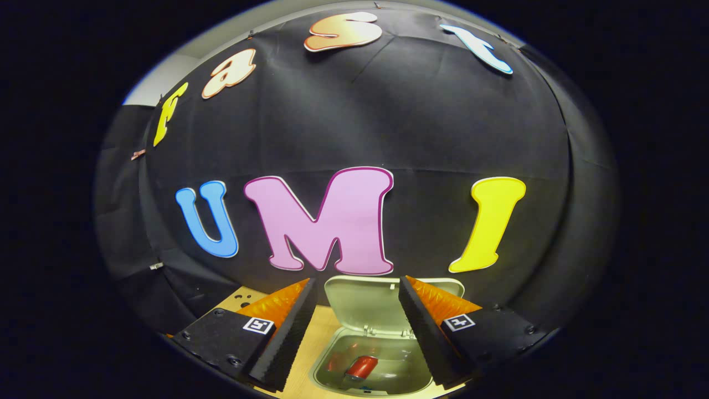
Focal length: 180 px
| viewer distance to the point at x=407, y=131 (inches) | 11.4 |
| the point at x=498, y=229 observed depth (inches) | 12.4 |
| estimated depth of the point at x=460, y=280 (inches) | 15.9 |
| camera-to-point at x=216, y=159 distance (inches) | 14.2 |
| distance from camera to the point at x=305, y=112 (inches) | 11.9 |
